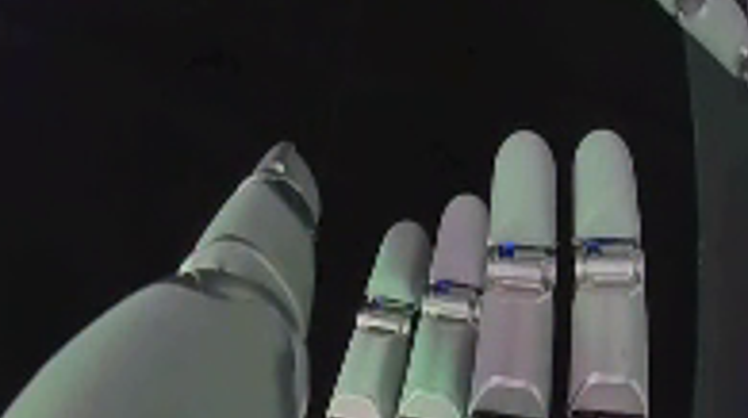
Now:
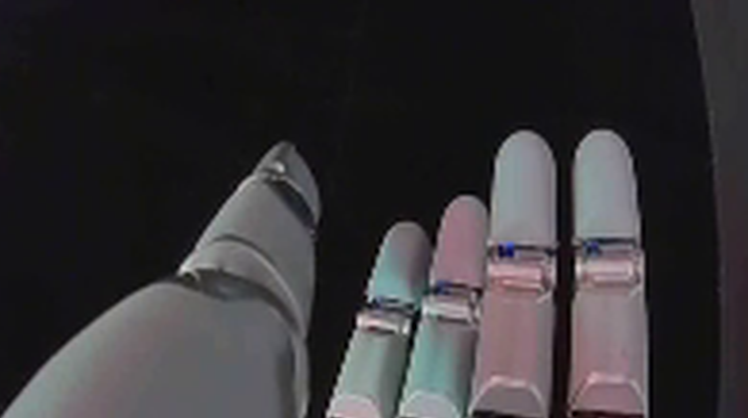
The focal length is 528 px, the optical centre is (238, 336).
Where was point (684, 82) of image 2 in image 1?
[675, 74]
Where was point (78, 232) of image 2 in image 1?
[75, 207]
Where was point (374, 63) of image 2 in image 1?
[368, 46]
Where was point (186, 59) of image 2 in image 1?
[183, 38]
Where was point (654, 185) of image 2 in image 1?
[647, 179]
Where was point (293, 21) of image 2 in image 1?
[290, 3]
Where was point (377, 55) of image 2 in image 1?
[372, 39]
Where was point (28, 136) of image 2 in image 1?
[26, 112]
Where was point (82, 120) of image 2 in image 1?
[79, 97]
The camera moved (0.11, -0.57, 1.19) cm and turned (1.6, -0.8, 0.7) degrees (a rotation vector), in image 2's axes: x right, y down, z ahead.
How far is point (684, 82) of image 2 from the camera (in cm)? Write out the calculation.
Match in image 1: (675, 74)
Lens distortion: too large to triangulate
Depth by eye ≈ 52.9 cm
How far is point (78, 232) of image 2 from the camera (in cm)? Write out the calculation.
Match in image 1: (75, 207)
Lens distortion: too large to triangulate
Depth by eye ≈ 71.8 cm
